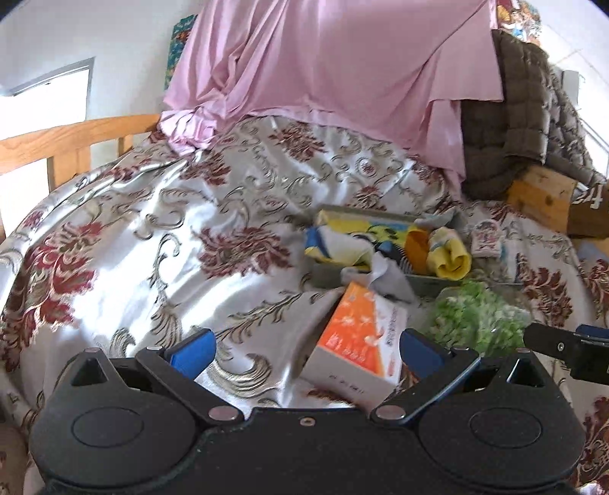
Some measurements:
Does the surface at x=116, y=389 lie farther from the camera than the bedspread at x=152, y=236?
no
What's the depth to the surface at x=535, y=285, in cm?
41.1 cm
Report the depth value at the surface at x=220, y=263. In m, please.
0.375 m
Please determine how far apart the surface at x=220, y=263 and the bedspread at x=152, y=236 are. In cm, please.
11.1 cm
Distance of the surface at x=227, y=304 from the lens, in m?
0.297 m
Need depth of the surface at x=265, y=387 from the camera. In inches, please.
8.5 in
